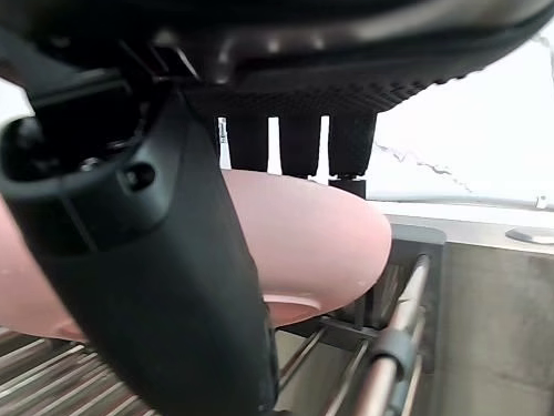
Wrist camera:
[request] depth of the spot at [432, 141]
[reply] Around 324 millimetres
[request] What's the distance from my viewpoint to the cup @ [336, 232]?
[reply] Around 94 millimetres
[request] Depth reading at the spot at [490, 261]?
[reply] Around 171 millimetres
